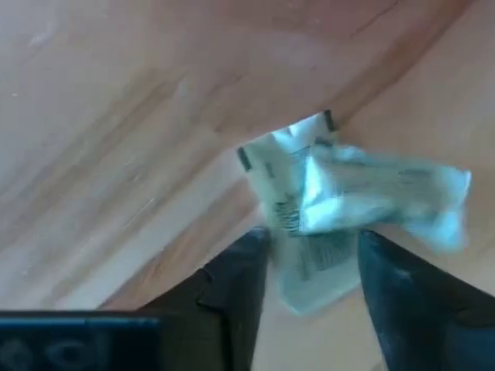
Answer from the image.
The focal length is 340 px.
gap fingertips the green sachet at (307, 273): 1.2 centimetres
